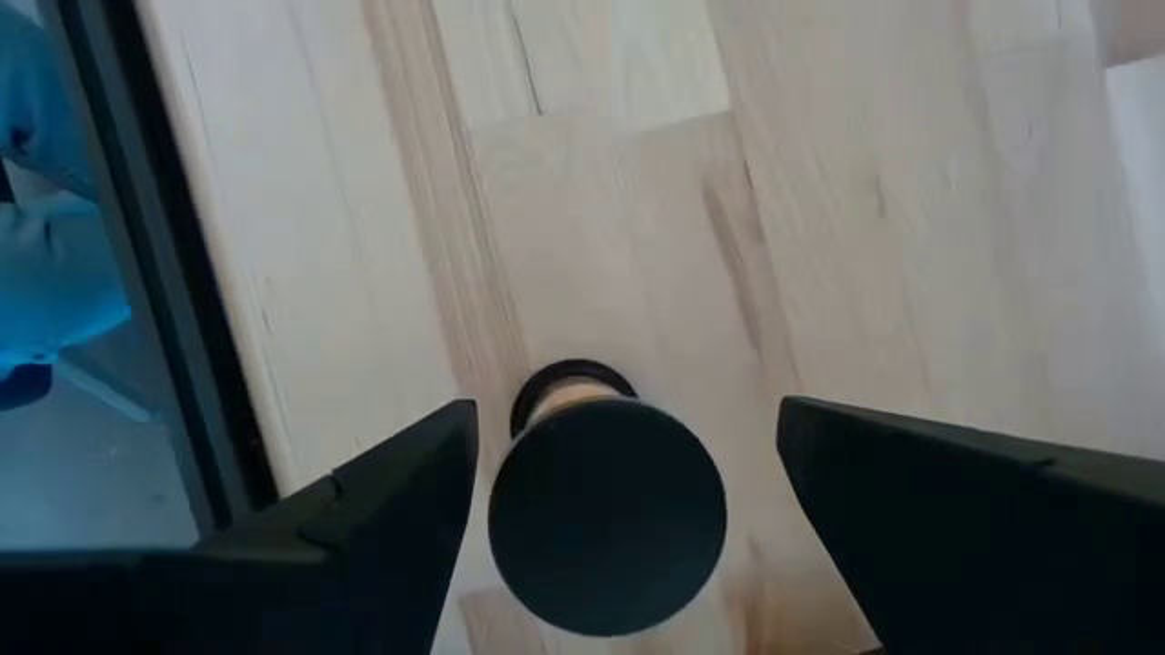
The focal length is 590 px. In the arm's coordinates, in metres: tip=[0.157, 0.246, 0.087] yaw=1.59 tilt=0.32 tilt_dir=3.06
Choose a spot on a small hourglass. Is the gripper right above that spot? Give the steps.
Small hourglass: at (607, 510)
Going straight down, the gripper lands at: (638, 426)
Error right in the picture ≈ -0.005 m
Error up in the picture ≈ -0.016 m
Picture right, in the arm's axes = (cos(yaw), sin(yaw)) = (cos(1.59), sin(1.59)) = (-0.019, 1.000)
Picture up, in the arm's axes = (-sin(yaw), cos(yaw)) = (-1.000, -0.019)
Move = error right × picture right + error up × picture up = -0.005 × (-0.019, 1.000) + (-0.016) × (-1.000, -0.019) = (0.016, -0.005) m
Goal = tip + move = (0.157, 0.246) + (0.016, -0.005) = (0.173, 0.241) m
Length of the move = √(0.016² + (-0.005)²) = 0.017 m
Lined up (within 0.02 m)? 0.017 < 0.02, so yes
